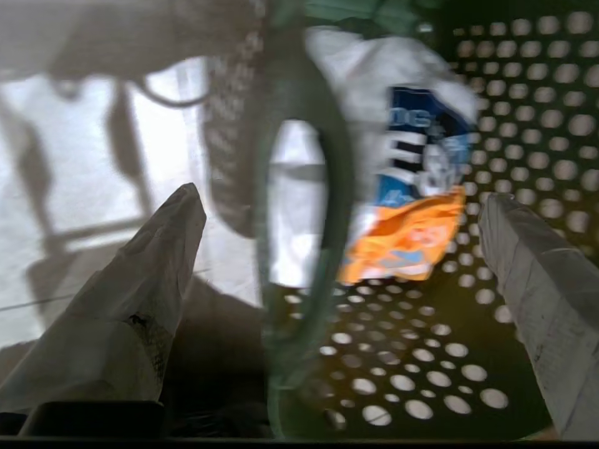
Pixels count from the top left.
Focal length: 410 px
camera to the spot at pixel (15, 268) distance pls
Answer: 18.1 inches
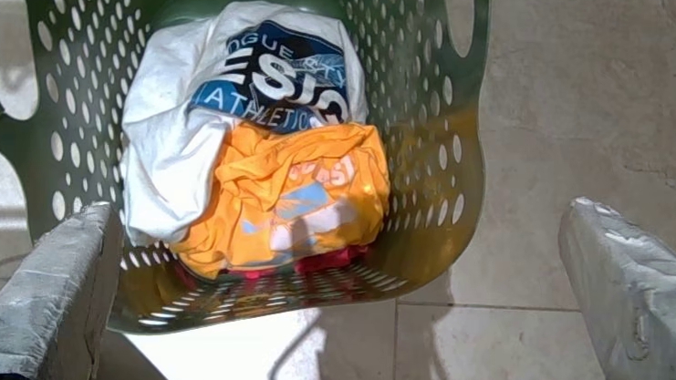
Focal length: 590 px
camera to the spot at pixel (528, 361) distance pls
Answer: 25.7 inches
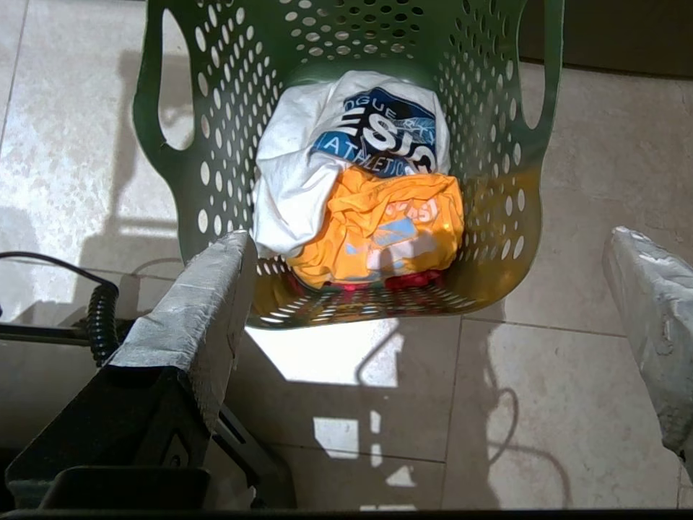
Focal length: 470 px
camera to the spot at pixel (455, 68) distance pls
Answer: 21.9 inches
